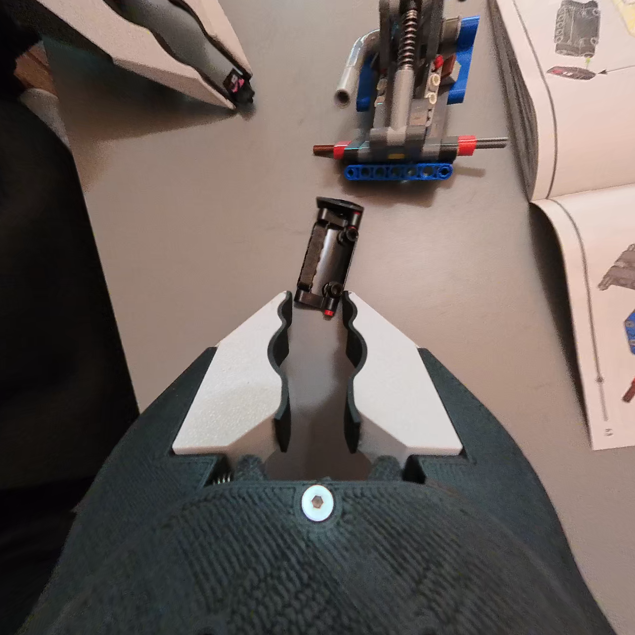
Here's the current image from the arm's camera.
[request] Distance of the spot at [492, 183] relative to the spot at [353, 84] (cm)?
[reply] Estimated: 9 cm.
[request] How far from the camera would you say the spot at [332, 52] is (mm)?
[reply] Depth: 169 mm.
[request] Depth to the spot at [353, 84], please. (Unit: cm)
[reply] Maybe 12 cm.
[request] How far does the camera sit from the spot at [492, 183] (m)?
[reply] I'd estimate 0.15 m.
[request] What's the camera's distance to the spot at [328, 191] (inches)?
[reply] 6 in or so.
